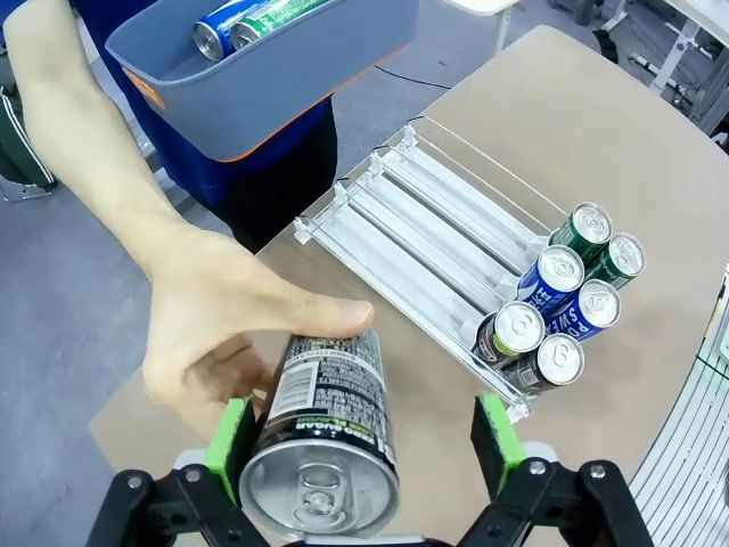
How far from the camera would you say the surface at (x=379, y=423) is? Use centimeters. Roughly 14.7 centimeters.
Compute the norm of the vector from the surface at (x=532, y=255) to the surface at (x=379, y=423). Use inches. Roughly 17.7 inches.
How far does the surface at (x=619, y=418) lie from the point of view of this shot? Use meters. Roughly 0.450 meters.
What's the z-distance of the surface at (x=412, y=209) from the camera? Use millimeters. Roughly 567 millimeters.
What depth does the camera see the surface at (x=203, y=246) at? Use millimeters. Roughly 210 millimeters.
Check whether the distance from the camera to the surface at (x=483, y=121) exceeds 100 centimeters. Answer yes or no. No.
